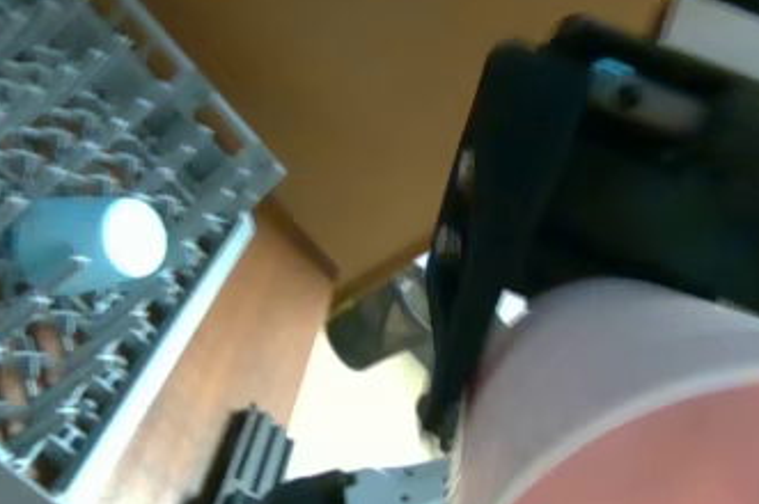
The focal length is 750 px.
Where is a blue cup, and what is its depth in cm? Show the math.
Position in the image: (83, 239)
Endpoints: (10, 246), (166, 246)
Size in pixels = 166 - 10 = 156 px
Physical size: about 11.4 cm
Distance from the camera = focal length * physical size / size in pixels = 750 * 11.4 / 156 = 54.8 cm
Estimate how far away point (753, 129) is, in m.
0.15
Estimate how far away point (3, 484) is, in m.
0.38
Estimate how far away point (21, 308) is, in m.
0.53
